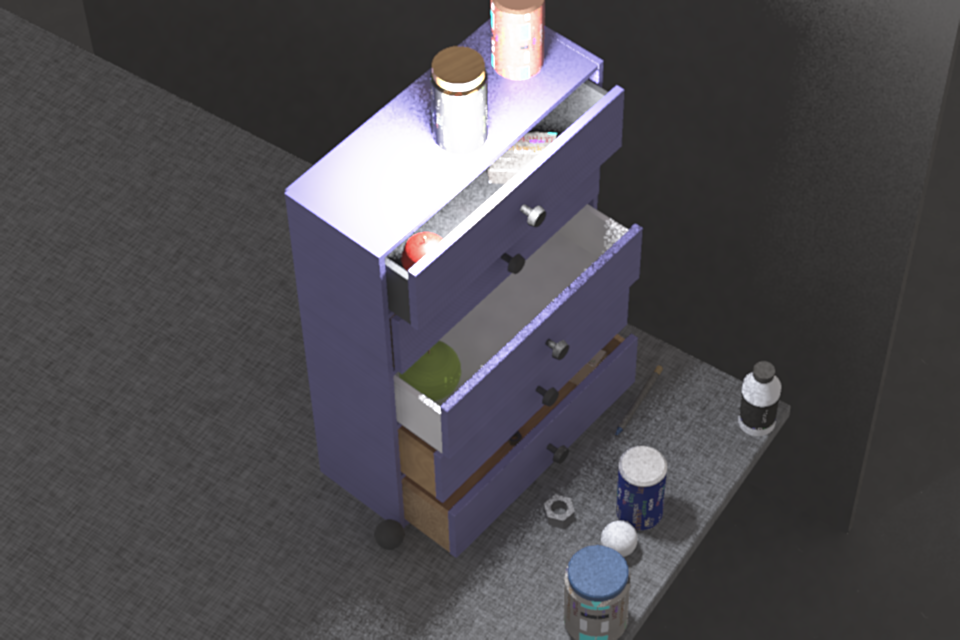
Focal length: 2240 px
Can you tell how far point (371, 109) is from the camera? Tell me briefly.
Measured from the camera, point (371, 109) is 402 cm away.
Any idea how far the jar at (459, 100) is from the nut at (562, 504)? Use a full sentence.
From the jar at (459, 100) to the nut at (562, 504) it is 72 cm.
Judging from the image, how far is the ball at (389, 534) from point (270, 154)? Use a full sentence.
The Euclidean distance from the ball at (389, 534) to point (270, 154) measures 77 cm.
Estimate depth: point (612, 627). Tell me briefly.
The distance from the camera to point (612, 627) is 298 cm.
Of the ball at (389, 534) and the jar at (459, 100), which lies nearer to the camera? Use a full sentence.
Checking the ball at (389, 534) against the jar at (459, 100), the one with less depth is the jar.
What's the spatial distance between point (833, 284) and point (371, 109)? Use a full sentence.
The real-world distance between point (833, 284) and point (371, 109) is approximately 93 cm.
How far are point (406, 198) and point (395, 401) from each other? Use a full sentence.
The vector from point (406, 198) to point (395, 401) has a length of 33 cm.
